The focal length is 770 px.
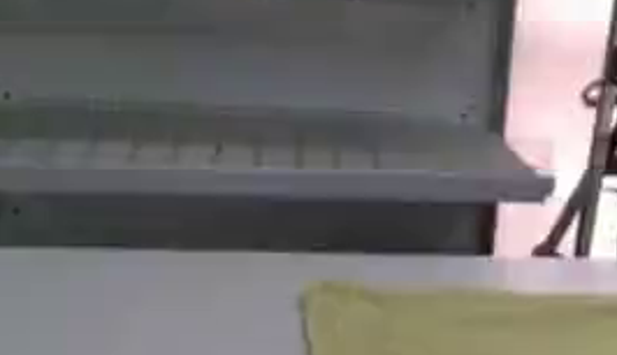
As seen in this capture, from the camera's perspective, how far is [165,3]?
1357 millimetres

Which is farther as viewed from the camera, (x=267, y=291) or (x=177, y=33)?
(x=177, y=33)

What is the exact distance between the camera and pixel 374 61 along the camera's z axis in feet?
4.582

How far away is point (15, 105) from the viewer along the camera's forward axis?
1368 mm

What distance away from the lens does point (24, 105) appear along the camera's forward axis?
1371 mm

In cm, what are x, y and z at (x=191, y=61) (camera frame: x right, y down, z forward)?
(-19.5, -19.4, 138.2)

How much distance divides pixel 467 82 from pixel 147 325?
1.056 meters

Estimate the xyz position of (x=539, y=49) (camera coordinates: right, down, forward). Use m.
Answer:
(0.432, -0.237, 1.423)

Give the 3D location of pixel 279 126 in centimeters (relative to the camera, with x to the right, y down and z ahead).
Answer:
(-4.4, -8.2, 131.9)

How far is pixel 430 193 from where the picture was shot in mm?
1076

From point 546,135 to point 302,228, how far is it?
19.71 inches

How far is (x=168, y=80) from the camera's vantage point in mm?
1385

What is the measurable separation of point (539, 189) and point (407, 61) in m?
0.412

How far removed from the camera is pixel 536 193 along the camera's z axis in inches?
42.85

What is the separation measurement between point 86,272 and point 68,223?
896mm

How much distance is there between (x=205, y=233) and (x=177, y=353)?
3.223 ft

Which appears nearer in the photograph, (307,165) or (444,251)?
(307,165)

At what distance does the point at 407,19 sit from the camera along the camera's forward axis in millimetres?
1381

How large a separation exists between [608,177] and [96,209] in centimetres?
92.0

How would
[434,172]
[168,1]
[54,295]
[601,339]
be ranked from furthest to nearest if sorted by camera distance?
[168,1], [434,172], [54,295], [601,339]

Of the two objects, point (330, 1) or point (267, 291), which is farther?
point (330, 1)

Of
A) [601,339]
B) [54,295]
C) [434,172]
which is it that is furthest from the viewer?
[434,172]

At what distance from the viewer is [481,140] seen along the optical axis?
1303 millimetres
